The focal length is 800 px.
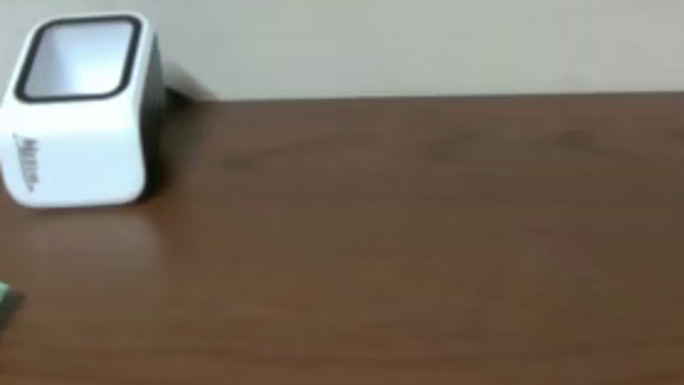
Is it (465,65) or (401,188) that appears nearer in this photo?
(401,188)

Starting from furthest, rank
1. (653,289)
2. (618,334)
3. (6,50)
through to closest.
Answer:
(6,50), (653,289), (618,334)

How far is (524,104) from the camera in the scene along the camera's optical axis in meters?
0.585

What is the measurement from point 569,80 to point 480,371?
318 mm

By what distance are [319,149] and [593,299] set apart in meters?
0.228

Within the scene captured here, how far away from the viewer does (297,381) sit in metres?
0.351

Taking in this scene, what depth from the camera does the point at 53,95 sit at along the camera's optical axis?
0.494m

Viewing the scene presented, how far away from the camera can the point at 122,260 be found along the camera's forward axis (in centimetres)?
44.5

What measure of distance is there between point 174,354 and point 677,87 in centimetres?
42.3

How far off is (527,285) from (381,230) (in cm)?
9.2

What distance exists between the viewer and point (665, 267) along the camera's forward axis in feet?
1.325

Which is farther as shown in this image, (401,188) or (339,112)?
(339,112)

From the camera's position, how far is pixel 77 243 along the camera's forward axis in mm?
464

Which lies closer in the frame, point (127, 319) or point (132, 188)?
point (127, 319)

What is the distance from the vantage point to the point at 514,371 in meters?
0.347

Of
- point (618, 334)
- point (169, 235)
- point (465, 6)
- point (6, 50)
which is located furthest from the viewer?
point (6, 50)

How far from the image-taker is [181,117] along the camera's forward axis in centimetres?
61.1

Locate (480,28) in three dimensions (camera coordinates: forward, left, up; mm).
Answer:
(587, -101, 119)

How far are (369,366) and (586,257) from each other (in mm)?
137

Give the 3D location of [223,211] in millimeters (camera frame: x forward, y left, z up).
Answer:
(484, 71, -11)

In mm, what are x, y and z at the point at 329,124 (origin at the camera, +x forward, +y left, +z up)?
(583, 9, 49)

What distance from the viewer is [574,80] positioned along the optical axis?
0.599 meters

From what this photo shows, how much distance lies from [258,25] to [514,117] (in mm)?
201
